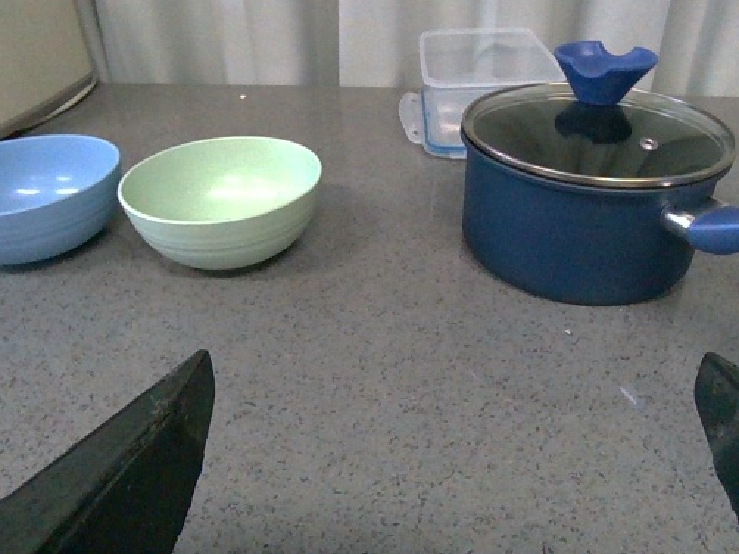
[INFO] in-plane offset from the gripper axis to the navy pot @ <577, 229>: Right by 92mm / down by 89mm.
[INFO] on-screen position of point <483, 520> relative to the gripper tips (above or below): Below.
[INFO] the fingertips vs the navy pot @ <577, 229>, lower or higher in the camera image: Lower.
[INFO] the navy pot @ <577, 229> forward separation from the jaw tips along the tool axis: 206mm.
